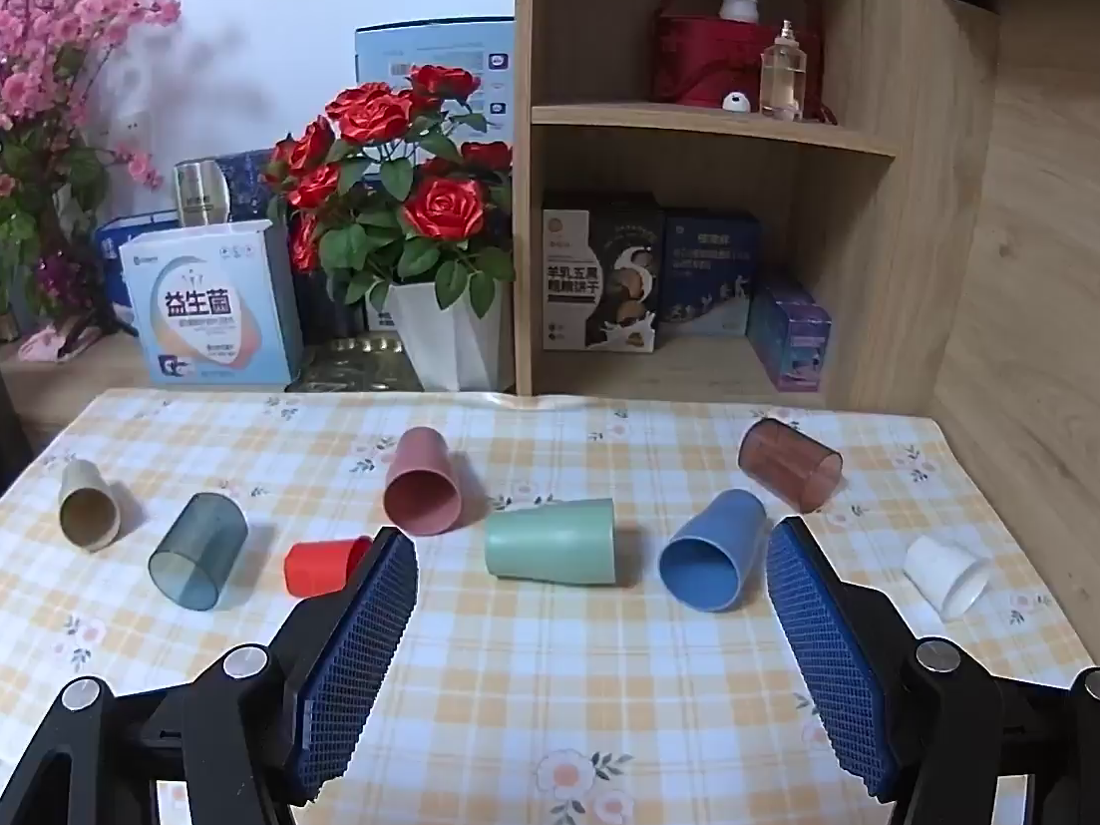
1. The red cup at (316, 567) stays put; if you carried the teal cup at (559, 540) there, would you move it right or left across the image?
left
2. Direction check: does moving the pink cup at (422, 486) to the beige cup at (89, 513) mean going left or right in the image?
left
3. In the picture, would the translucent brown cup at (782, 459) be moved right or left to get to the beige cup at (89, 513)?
left
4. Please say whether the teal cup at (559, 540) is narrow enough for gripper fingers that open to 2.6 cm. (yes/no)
no
